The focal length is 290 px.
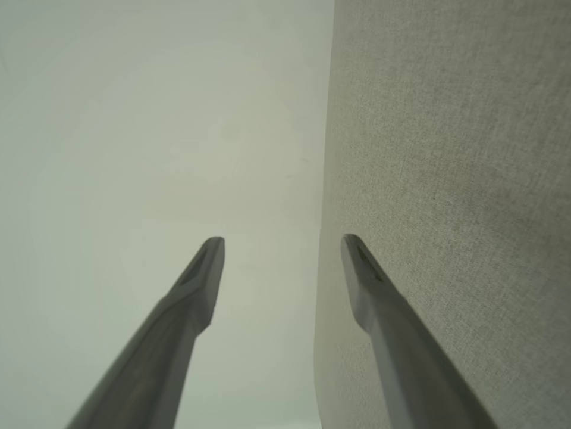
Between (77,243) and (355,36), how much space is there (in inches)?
24.21

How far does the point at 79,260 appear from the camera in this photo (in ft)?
1.96

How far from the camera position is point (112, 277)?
618 mm

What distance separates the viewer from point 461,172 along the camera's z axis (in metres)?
0.15

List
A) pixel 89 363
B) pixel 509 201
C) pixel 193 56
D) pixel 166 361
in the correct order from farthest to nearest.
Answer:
pixel 89 363 > pixel 193 56 > pixel 509 201 > pixel 166 361

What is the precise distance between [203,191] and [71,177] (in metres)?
0.24

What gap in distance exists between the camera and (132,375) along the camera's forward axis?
60mm

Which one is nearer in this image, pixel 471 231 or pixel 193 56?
pixel 471 231

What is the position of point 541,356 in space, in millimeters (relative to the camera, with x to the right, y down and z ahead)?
(105, 58, 109)

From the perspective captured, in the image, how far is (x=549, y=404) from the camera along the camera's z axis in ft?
0.34

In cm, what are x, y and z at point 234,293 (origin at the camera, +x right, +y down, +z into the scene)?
(-11.1, 17.3, 63.7)

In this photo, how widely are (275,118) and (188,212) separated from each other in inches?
9.61

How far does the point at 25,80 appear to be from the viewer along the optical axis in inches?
19.82

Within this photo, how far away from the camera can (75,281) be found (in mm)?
608

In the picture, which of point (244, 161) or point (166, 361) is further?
point (244, 161)

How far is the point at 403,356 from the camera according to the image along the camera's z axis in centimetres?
6.1

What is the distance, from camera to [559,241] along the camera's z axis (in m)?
0.10

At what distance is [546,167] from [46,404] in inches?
40.19

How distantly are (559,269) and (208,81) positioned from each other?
1.848 ft

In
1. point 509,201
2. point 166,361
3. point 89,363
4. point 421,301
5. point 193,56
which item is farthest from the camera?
point 89,363

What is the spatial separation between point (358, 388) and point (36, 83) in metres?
0.68

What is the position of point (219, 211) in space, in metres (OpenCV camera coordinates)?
(-0.128, -0.007, 0.582)

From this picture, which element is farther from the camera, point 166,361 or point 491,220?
point 491,220
